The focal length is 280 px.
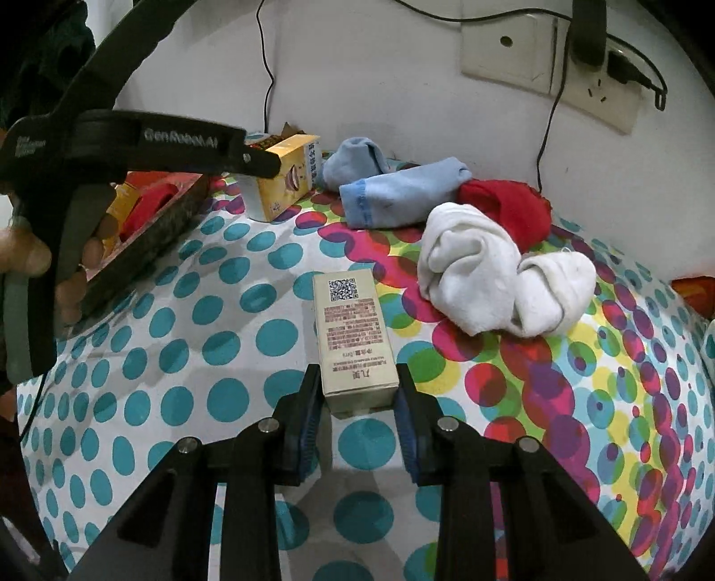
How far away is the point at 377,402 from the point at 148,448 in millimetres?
151

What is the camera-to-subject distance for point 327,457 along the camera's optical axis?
120 mm

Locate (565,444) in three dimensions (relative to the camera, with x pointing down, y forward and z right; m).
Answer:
(0.084, 0.105, 0.120)

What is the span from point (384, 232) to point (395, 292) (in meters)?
0.064

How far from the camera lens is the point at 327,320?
126mm

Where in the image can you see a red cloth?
(505, 205)

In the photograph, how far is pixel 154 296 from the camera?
19.6 centimetres

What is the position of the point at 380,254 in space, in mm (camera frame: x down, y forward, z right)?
(-32, 206, 18)

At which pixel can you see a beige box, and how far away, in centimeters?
(350, 328), 12.3 centimeters

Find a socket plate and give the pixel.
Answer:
(513, 48)

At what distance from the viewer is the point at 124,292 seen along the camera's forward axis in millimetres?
203

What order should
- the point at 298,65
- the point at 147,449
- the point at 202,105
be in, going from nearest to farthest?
the point at 147,449 → the point at 298,65 → the point at 202,105

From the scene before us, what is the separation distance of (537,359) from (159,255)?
0.343m

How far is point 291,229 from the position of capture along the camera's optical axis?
234 millimetres

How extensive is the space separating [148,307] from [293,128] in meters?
0.339

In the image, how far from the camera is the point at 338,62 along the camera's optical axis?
0.252m

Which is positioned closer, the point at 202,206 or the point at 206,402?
the point at 206,402

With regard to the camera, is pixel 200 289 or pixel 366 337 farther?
pixel 200 289

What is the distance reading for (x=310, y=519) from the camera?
99 mm

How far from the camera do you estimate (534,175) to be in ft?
0.769
